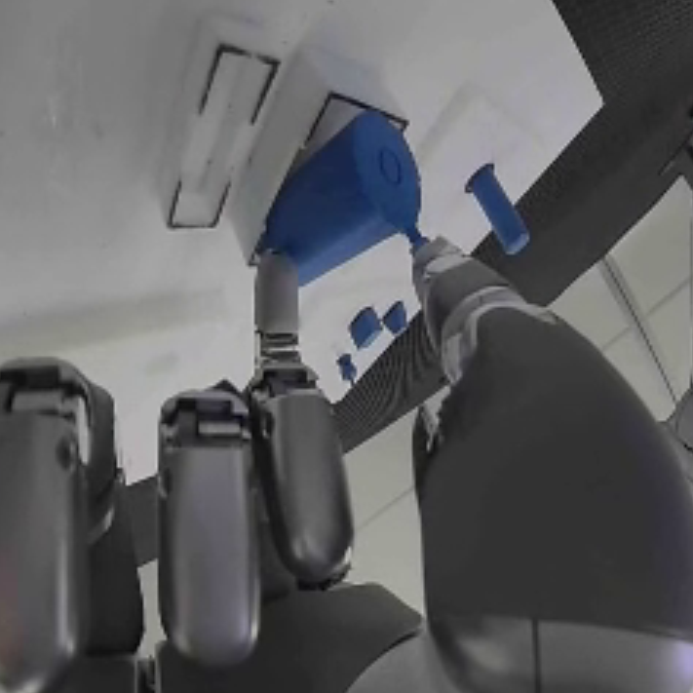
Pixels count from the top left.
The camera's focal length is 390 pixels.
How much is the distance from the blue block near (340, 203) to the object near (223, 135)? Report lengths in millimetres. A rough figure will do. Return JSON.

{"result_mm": 40}

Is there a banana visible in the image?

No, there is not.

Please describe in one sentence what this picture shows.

A grey robotic hand is gripping a blue cylindrical object near a white surface, with several smaller blue pieces visible nearby.

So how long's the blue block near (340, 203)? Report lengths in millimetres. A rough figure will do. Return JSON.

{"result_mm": 54}

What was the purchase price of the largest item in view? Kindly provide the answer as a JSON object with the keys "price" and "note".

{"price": null, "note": "The purchase price cannot be determined from the photo."}

